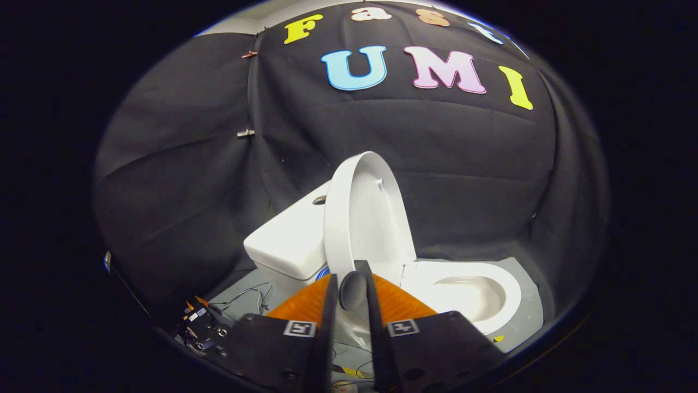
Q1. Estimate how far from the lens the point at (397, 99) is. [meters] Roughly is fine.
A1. 0.64

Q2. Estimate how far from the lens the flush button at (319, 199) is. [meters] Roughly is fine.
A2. 0.34

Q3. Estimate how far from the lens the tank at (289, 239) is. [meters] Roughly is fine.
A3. 0.21

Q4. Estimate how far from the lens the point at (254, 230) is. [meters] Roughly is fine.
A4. 1.03

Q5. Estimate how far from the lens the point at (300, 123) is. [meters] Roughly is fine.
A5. 0.80

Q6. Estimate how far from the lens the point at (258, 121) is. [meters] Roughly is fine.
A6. 0.83

